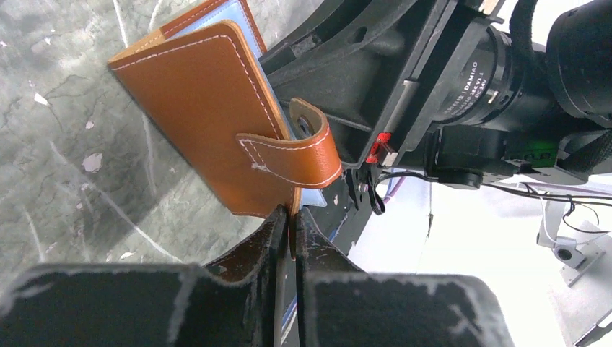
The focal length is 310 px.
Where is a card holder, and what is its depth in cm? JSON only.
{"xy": [190, 74], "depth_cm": 11.1}
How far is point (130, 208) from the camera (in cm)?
14.4
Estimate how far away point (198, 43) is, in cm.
10.0
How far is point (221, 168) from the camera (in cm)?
15.0
